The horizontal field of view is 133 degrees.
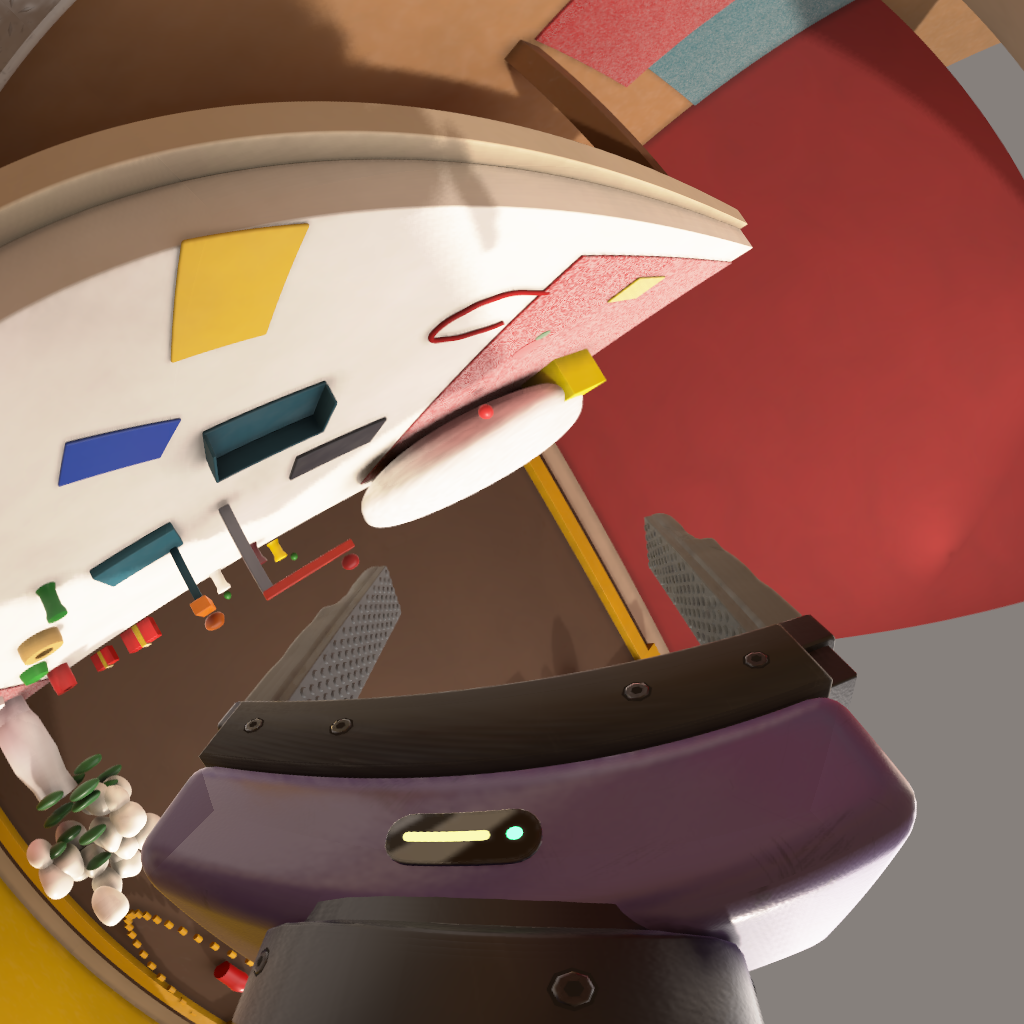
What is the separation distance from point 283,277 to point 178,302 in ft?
0.193

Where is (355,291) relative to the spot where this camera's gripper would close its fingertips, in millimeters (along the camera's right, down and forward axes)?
(-105, -168, 67)

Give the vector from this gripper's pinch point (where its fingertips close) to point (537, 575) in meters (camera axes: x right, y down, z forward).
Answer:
(0.117, 0.274, 1.868)

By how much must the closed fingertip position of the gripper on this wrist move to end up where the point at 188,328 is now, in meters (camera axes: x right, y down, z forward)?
(-0.169, -0.118, -0.014)

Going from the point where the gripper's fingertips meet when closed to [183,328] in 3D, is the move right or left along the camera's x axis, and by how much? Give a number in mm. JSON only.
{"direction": "left", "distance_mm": 170}

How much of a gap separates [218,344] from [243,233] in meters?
0.085

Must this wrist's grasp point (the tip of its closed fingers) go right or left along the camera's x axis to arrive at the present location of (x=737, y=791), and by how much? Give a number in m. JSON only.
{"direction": "right", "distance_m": 0.024}

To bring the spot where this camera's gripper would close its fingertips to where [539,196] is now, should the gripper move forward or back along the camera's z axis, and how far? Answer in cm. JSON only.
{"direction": "forward", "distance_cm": 8.9}

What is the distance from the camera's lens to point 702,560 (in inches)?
4.87

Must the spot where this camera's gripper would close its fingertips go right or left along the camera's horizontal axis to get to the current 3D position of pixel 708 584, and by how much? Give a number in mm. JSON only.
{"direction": "right", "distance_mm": 51}

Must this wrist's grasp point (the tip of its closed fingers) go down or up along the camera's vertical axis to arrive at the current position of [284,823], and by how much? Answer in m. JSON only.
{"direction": "down", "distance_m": 0.019}

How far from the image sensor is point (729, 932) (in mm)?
28

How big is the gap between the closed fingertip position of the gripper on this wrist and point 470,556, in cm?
171.1

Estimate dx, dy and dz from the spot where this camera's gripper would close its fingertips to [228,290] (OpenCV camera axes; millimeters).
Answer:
(-142, -133, -17)

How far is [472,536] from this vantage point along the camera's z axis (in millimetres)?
1908

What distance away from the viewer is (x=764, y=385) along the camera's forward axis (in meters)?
1.485

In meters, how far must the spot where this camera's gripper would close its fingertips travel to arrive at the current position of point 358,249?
0.196

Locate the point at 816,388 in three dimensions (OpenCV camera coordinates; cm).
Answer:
(114.4, -46.4, 133.9)

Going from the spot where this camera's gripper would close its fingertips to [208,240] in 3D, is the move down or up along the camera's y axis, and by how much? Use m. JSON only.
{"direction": "up", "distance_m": 0.137}
